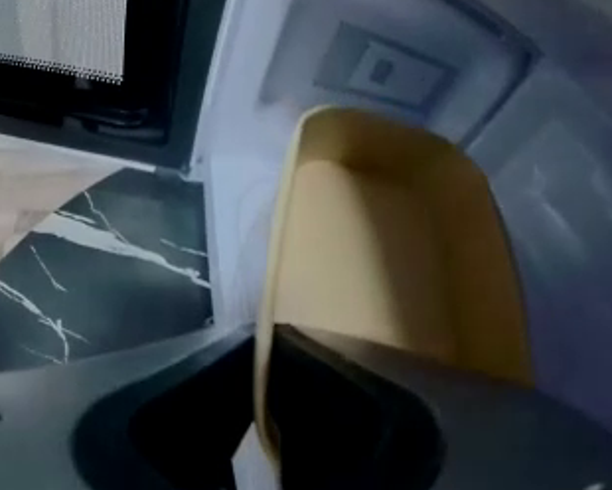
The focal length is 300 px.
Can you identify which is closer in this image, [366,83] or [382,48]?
[382,48]

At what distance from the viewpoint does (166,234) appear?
227mm

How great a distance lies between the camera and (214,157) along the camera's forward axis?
8.28 inches

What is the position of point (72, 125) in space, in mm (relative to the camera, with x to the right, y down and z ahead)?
(-189, -89, 183)

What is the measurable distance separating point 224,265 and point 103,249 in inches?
3.99

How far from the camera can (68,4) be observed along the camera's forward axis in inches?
4.32

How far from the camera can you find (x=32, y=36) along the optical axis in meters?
0.12

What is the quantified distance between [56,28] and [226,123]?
139mm

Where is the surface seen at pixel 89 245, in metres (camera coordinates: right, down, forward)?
(-0.162, 0.008, 0.194)

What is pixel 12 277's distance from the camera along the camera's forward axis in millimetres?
157

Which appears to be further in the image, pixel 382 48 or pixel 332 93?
pixel 332 93

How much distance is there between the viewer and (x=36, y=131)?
7.00 inches

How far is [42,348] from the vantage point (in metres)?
0.15

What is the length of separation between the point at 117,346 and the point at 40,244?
100 mm

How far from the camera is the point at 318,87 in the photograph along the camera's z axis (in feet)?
0.64

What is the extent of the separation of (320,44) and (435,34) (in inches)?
3.69

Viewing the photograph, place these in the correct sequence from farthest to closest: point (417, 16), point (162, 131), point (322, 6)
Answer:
point (162, 131)
point (417, 16)
point (322, 6)
